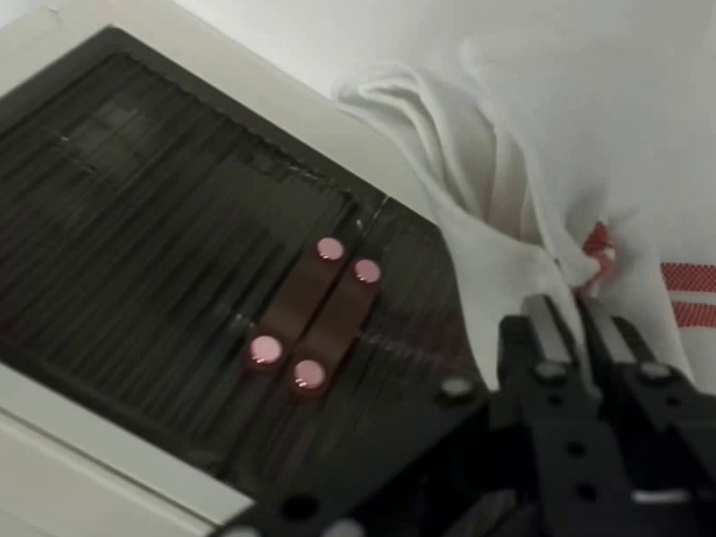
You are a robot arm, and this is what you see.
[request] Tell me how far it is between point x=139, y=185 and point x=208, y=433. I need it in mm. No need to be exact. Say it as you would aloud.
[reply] one hundred forty-three millimetres
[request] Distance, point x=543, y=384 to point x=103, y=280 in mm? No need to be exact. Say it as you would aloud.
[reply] two hundred sixty-four millimetres
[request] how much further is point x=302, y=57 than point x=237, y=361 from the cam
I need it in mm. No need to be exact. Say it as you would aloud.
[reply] one hundred ten millimetres
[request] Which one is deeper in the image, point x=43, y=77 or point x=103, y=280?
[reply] point x=43, y=77
